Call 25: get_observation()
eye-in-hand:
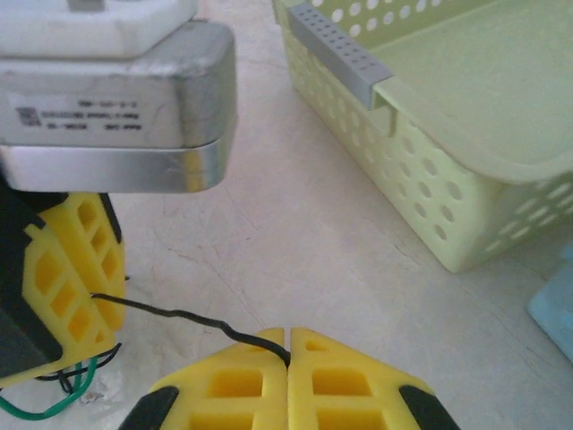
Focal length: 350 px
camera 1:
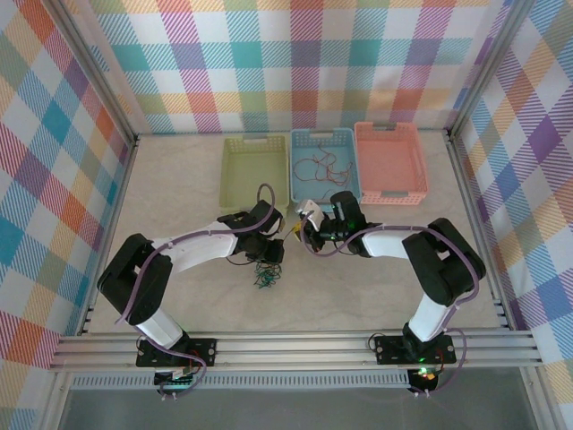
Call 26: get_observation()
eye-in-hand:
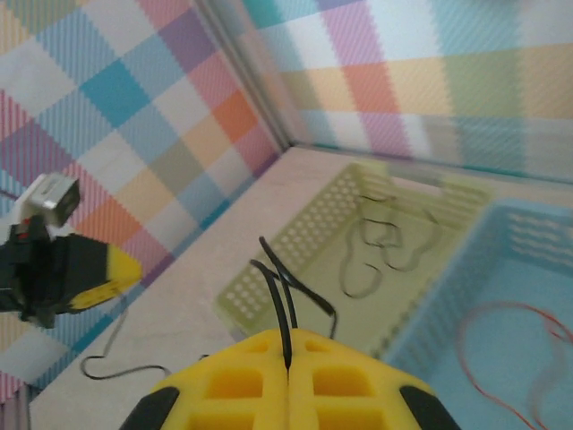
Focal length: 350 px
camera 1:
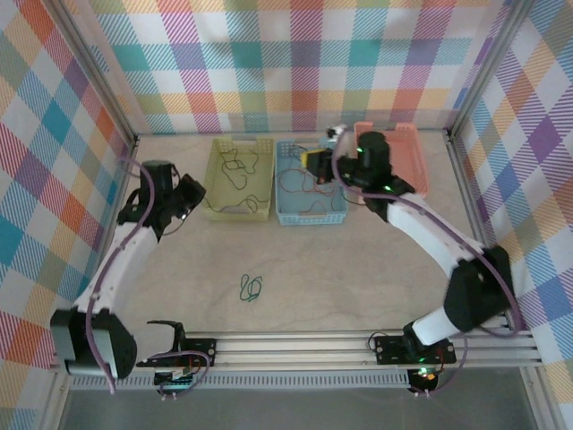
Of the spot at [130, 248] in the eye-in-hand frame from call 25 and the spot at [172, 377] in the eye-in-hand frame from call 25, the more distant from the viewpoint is the spot at [130, 248] in the eye-in-hand frame from call 25.
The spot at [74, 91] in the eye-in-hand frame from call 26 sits 58.3 centimetres from the camera.
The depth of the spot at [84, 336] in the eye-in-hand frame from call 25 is 11.3 centimetres.
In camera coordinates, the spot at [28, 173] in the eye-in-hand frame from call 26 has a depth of 57.1 centimetres.
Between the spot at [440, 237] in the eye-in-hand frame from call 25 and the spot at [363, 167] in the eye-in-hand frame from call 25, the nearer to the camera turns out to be the spot at [440, 237] in the eye-in-hand frame from call 25.
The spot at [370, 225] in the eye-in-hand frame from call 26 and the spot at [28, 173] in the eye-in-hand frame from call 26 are 55.6 centimetres apart.
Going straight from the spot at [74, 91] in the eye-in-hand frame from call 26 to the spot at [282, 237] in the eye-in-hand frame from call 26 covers 43.3 centimetres.
